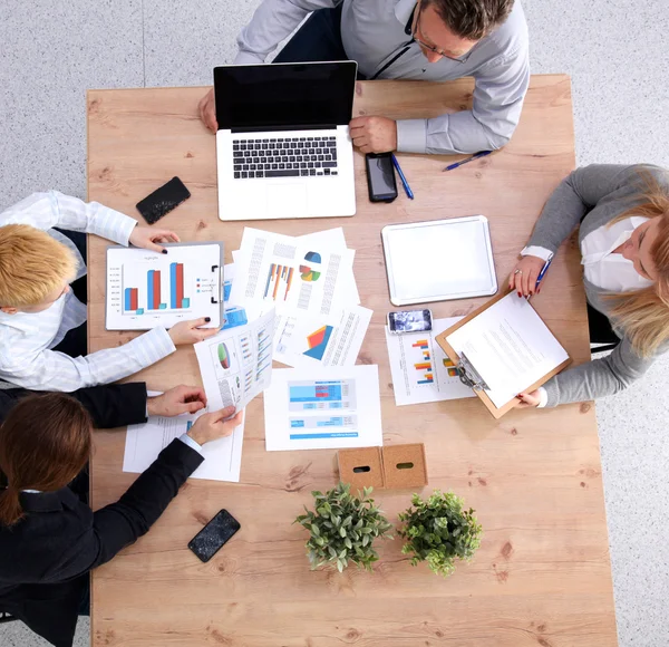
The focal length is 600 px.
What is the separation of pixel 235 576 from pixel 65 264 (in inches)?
29.2

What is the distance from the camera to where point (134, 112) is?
4.61 feet

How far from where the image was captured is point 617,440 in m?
1.99

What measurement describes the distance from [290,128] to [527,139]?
1.86 feet

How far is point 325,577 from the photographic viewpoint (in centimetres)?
125

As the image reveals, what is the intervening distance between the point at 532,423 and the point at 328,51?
3.68 ft

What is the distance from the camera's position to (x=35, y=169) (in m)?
2.08

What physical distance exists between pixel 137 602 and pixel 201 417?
1.29 ft

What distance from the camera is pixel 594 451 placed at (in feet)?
4.31

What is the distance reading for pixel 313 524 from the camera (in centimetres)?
114

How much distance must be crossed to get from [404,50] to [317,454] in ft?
3.13

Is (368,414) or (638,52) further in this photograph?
(638,52)

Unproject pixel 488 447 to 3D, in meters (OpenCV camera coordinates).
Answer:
(0.34, 0.27, 1.31)

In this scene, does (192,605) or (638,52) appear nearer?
(192,605)

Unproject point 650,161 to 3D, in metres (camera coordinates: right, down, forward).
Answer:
(1.12, -0.57, 2.12)

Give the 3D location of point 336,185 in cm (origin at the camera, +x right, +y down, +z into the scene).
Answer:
(0, -32, 139)

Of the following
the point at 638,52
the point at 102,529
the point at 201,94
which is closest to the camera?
the point at 102,529

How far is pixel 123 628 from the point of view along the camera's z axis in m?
1.21

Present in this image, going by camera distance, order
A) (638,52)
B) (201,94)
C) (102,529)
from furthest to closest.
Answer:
(638,52)
(201,94)
(102,529)

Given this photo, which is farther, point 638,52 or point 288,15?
point 638,52

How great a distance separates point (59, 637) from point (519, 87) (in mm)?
1586

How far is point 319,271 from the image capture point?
4.50 ft

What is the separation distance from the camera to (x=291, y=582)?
1.25 metres
